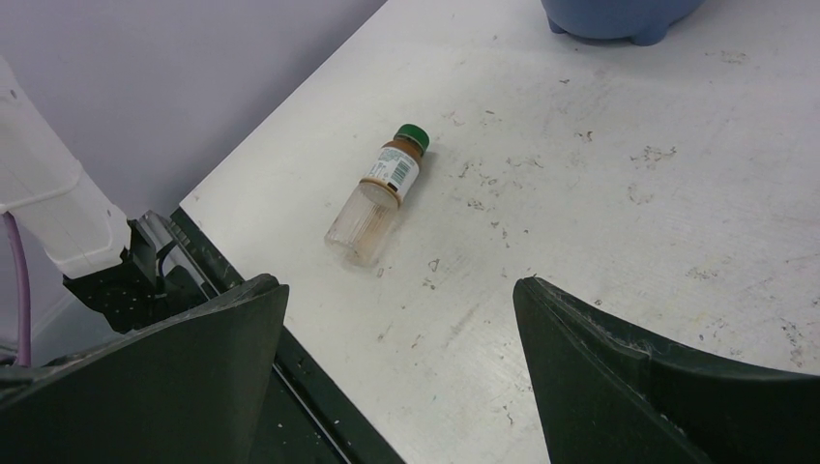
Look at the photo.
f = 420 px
Prompt: What is the lateral distance, with direction, from the gripper tips to the bottle seen at x=357, y=232? Use cm. Leave out the unit. Positive means right.
Response: -5.2

Prompt: For this image, determine the depth of the bottle seen at x=357, y=232. Use cm. Leave out the unit.
Response: 46.7

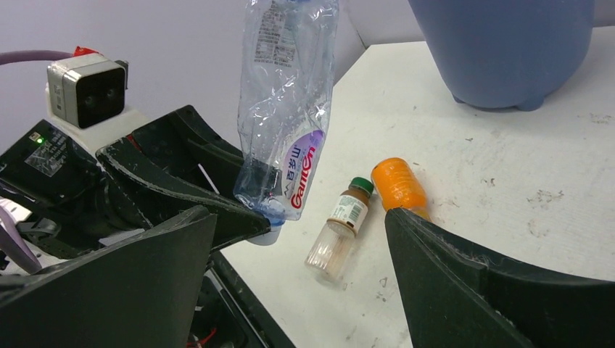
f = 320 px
Prompt: What is the lateral distance, with direction, from the gripper tips to the blue bin seen at x=509, y=45? Use cm. Leave out the unit. Count right as positive.
Response: 27.1

Prompt: For this image, determine the depth of the orange-labelled bottle seen at x=400, y=190. Use cm. Leave out the unit.
Response: 45.0

